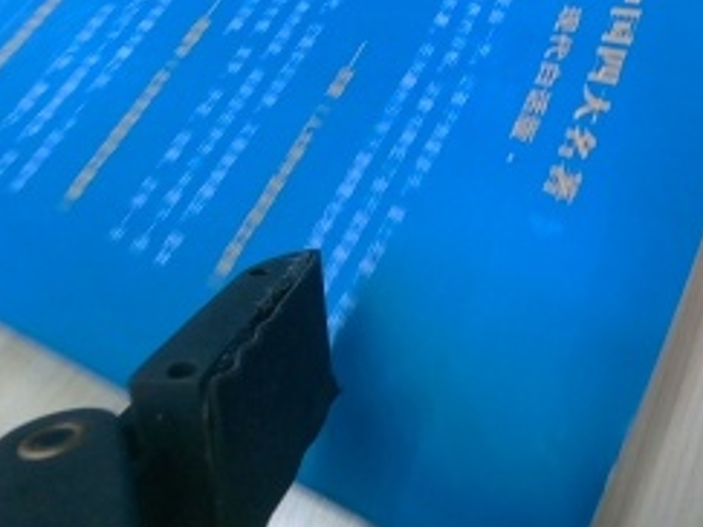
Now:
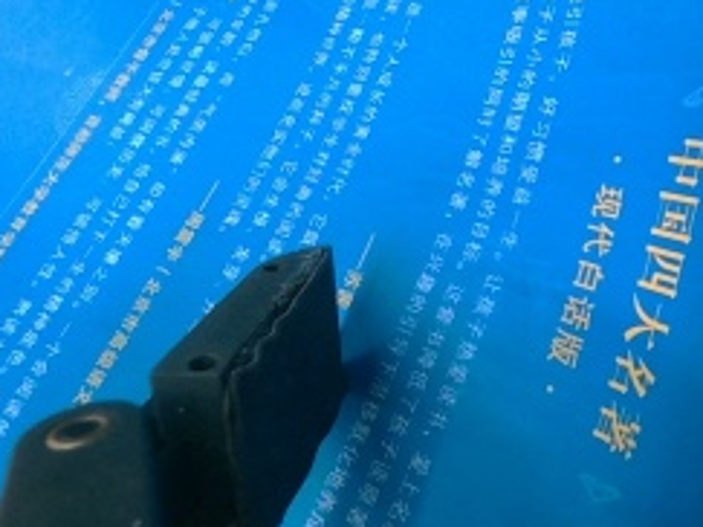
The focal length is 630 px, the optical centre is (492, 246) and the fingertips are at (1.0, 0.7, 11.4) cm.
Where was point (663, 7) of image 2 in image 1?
out of view
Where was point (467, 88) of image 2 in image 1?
out of view
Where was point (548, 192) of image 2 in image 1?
[518, 13]
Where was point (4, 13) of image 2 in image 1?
out of view
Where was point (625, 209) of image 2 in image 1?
[582, 23]
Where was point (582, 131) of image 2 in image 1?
out of view
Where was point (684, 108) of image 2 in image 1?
out of view
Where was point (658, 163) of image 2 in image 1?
out of view
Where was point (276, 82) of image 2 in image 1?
out of view
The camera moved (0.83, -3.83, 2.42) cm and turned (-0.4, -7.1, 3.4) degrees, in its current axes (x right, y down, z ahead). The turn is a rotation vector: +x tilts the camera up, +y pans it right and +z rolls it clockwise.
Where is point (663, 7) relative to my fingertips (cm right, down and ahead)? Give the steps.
In image 1: out of view, so can't triangulate
Estimated depth ~ 8.8 cm
Right of the camera = (x - centre x) * depth / focal length = (663 - 492) * 8.8 / 630 = 2.4 cm
Down from the camera = (y - centre y) * depth / focal length = (7 - 246) * 8.8 / 630 = -3.3 cm
Offset = (right, down, depth) - fingertips = (2.4, -3.3, 8.8) - (1.0, 0.7, 11.4) = (1.4, -4.0, -2.6) cm
Between the fingers? no
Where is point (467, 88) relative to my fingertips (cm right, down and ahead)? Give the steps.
In image 1: out of view, so can't triangulate
Estimated depth ~ 11.5 cm
Right of the camera = (x - centre x) * depth / focal length = (467 - 492) * 11.5 / 630 = -0.5 cm
Down from the camera = (y - centre y) * depth / focal length = (88 - 246) * 11.5 / 630 = -2.9 cm
Offset = (right, down, depth) - fingertips = (-0.5, -2.9, 11.5) - (1.0, 0.7, 11.4) = (-1.5, -3.6, 0.1) cm
Between the fingers? no
